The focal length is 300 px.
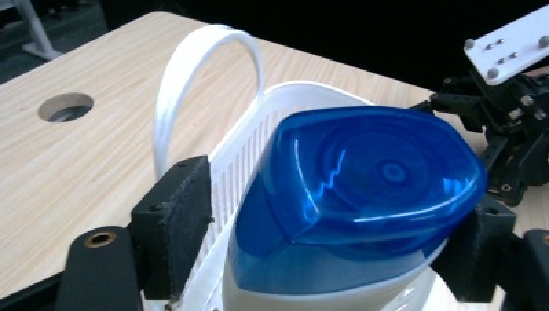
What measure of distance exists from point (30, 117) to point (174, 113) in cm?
28.1

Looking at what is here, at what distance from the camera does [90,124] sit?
294mm

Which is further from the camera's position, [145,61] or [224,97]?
[145,61]

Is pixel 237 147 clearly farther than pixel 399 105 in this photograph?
No

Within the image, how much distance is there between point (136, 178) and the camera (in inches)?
10.05

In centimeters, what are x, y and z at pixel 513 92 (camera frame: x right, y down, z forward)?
(16.9, -4.4, 20.7)

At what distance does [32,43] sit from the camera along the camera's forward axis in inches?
59.17

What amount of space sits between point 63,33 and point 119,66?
1707mm

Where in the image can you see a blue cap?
(373, 176)

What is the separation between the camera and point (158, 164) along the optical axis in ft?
0.288

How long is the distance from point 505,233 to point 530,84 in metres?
0.194

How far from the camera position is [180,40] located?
0.419m

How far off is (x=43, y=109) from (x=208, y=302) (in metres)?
0.267

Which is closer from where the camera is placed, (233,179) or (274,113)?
(233,179)

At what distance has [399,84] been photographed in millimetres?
399

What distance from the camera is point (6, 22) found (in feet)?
5.314

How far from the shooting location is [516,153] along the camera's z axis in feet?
0.718

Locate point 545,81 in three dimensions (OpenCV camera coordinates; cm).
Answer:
(18.7, -5.1, 20.1)
